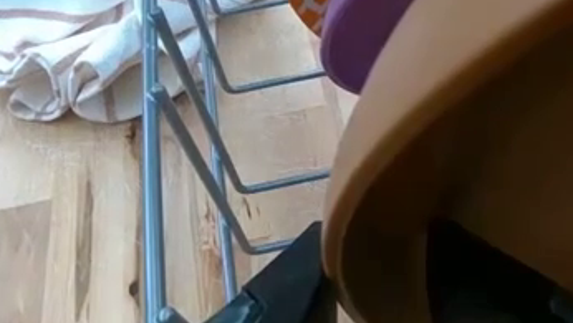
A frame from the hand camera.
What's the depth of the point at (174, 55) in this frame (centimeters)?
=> 18.6 cm.
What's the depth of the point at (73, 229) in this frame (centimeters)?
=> 32.0 cm.
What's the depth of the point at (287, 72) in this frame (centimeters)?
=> 36.8 cm.
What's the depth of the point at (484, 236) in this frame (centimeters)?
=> 11.7 cm.
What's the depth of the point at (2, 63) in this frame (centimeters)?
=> 36.9 cm.
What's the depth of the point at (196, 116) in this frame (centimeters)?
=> 35.5 cm.
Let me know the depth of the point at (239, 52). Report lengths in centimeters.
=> 38.3 cm.
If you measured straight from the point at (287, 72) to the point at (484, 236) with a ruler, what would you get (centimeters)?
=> 26.6 cm.
